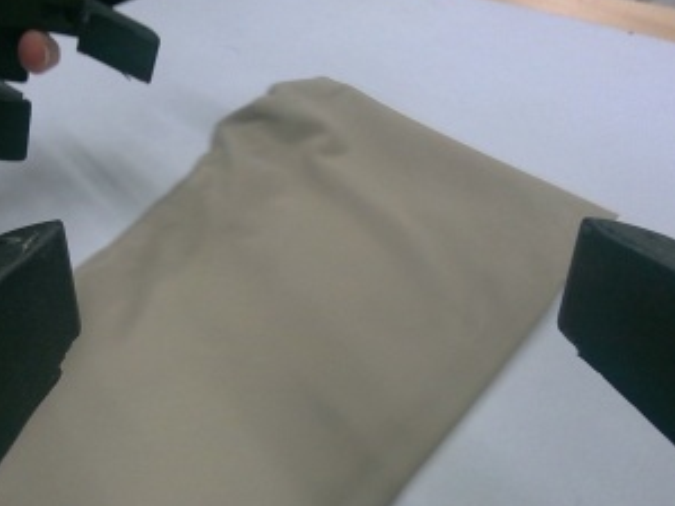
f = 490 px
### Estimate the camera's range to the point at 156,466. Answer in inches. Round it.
It's 7 inches away.

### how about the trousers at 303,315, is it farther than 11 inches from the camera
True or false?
false

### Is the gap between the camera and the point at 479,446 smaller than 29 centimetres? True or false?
true

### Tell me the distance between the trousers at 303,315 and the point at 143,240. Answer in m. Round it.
0.10 metres

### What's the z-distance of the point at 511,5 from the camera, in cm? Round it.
About 41 centimetres from the camera.

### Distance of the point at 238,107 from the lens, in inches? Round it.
Approximately 13 inches.

